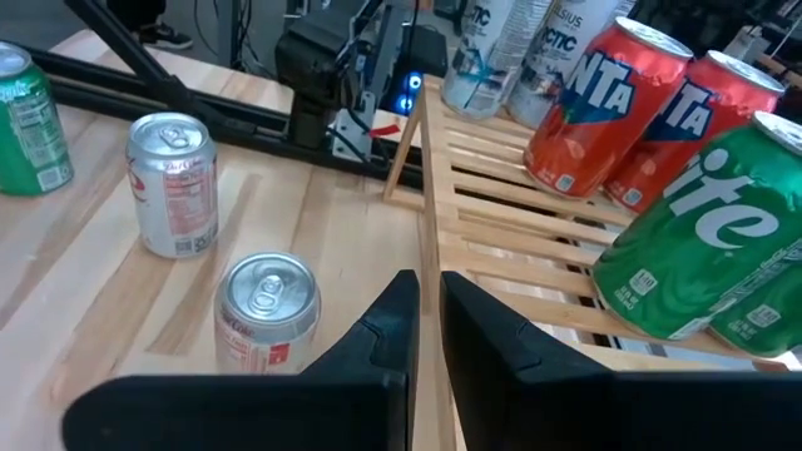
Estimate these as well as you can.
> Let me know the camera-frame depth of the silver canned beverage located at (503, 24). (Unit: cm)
32.6 cm
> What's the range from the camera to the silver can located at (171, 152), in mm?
302 mm
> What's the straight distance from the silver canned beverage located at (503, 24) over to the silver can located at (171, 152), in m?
0.276 m
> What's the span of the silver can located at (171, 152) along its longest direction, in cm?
12.6 cm
